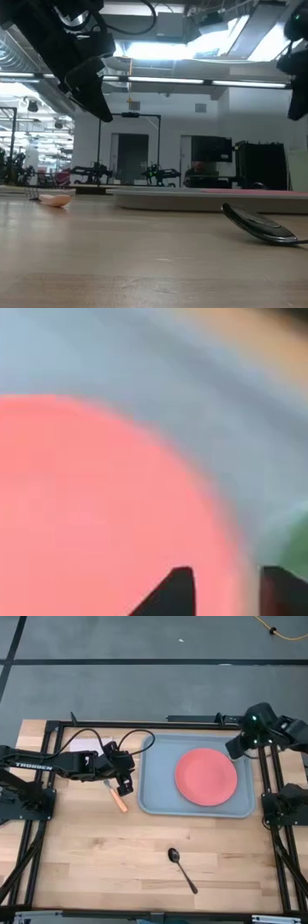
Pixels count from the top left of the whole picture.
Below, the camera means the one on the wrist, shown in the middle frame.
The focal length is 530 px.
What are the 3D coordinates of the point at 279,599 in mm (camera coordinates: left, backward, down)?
(-22, -92, 24)

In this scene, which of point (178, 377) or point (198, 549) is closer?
point (198, 549)

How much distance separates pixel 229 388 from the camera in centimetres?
28.7

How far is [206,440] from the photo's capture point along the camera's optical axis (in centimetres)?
28.1

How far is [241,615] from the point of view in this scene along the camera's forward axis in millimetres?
245

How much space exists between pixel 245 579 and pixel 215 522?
0.110 ft

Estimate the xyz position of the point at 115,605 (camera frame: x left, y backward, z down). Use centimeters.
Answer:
(1.9, -25.5, 7.0)

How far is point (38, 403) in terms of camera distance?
280 millimetres

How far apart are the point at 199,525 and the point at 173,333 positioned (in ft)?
0.368

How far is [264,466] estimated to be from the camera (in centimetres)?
27.4

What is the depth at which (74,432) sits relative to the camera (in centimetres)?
27.4

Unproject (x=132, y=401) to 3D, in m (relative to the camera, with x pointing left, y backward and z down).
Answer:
(0.011, -0.291, -0.032)

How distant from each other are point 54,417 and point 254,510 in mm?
113

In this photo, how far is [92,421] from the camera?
271mm

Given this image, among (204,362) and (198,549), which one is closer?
(198,549)

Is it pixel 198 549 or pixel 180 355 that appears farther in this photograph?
pixel 180 355

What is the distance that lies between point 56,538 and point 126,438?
0.062 metres

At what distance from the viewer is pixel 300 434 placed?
0.276 meters

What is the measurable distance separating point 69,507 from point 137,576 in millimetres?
50

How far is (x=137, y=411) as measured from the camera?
289 millimetres

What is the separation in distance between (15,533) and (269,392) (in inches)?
5.99
